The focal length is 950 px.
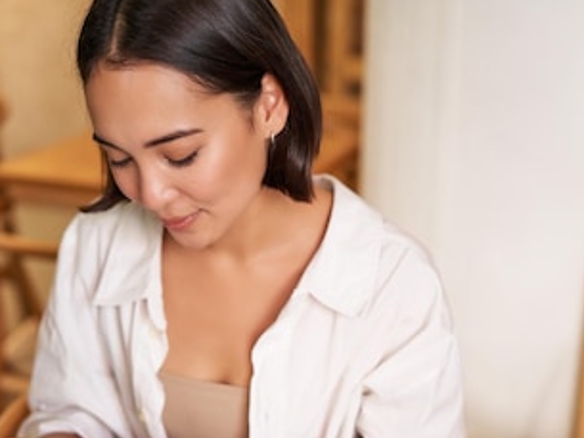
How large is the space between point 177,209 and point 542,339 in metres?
0.67

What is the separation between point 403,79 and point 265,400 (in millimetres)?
539

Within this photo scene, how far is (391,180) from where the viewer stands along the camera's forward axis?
4.71 feet

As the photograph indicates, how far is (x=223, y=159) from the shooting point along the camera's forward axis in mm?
932

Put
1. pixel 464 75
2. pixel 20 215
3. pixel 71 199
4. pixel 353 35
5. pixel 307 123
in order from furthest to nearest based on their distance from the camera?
pixel 20 215
pixel 353 35
pixel 71 199
pixel 464 75
pixel 307 123

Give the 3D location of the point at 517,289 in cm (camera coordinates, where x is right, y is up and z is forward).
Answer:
(33, -10, 137)

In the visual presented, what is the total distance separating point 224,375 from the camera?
1.11m

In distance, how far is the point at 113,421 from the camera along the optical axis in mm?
1181

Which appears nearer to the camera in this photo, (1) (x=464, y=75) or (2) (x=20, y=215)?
(1) (x=464, y=75)

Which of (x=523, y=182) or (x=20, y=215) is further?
(x=20, y=215)

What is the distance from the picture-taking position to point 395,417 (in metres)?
1.06

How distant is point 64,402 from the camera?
1.18 meters

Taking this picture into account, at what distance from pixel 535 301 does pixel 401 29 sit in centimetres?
44

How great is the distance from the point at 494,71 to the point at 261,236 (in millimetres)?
414

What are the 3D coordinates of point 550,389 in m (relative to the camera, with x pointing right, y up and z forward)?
(0.38, -0.25, 1.39)

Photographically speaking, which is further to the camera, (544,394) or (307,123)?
(544,394)

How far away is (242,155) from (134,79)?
0.14 m

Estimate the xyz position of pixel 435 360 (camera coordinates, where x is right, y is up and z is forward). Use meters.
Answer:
(0.16, -0.16, 1.06)

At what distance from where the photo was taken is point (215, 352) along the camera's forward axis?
1.12 m

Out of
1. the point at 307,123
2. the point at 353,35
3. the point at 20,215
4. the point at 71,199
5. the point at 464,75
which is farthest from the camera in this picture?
the point at 20,215

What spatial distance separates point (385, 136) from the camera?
1422 millimetres

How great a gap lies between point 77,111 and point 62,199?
5.29 ft

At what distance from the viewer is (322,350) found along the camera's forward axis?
1.08m
